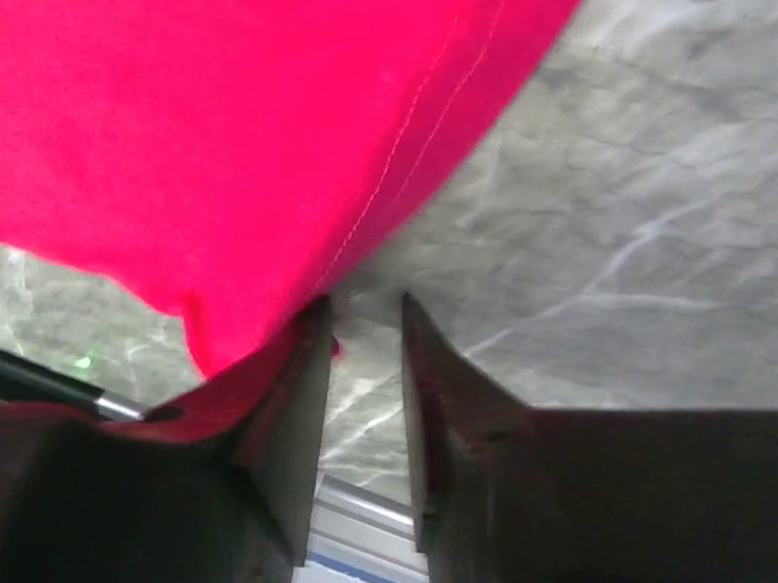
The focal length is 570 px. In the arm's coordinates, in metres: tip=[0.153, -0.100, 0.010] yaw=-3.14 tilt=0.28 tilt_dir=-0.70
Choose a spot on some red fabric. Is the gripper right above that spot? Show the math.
Red fabric: pixel (193, 99)
Spot straight below the gripper: (367, 302)
Gap right in the picture ≈ -0.036 m
Gap up in the picture ≈ 0.056 m
Picture right, in the arm's axes = (cos(yaw), sin(yaw)) = (cos(-3.14), sin(-3.14)) = (-1.000, -0.002)
Picture up, in the arm's axes = (-sin(yaw), cos(yaw)) = (0.002, -1.000)
Move = gap right × picture right + gap up × picture up = -0.036 × (-1.000, -0.002) + 0.056 × (0.002, -1.000) = (0.036, -0.056) m
New position = tip + move = (0.153, -0.100) + (0.036, -0.056) = (0.189, -0.156) m
Distance to move = √(0.036² + (-0.056)²) = 0.067 m
Lined up (within 0.02 m)? 0.067 ≥ 0.02, so no
